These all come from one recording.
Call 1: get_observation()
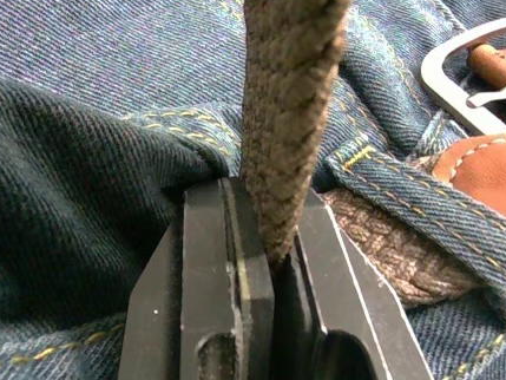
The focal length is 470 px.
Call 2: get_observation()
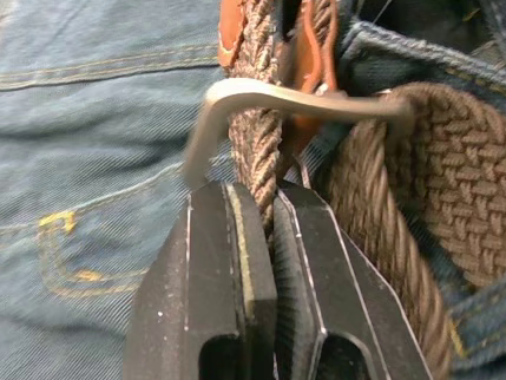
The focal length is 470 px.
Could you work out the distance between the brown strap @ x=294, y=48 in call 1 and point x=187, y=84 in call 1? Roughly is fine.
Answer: The distance of the brown strap @ x=294, y=48 in call 1 from point x=187, y=84 in call 1 is about 0.07 m.
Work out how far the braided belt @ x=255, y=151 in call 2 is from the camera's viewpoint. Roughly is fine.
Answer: The scene depth at the braided belt @ x=255, y=151 in call 2 is 0.08 m.
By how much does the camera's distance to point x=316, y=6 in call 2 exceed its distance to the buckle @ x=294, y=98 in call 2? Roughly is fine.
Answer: Along the optical axis, point x=316, y=6 in call 2 is offset behind the buckle @ x=294, y=98 in call 2 by 0.02 m.
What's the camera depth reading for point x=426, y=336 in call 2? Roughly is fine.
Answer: The distance between the lens and point x=426, y=336 in call 2 is 0.09 m.
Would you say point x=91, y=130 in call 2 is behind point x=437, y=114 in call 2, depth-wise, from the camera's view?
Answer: yes
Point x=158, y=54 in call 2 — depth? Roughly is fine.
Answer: Relative to the camera, point x=158, y=54 in call 2 sits at a depth of 0.20 m.
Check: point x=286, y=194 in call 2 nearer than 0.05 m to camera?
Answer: no
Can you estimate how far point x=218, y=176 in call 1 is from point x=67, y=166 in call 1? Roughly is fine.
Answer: The distance separating point x=67, y=166 in call 1 and point x=218, y=176 in call 1 is roughly 0.03 m.
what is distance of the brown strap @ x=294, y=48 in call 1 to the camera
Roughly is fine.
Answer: The distance from the camera to the brown strap @ x=294, y=48 in call 1 is 0.05 m.
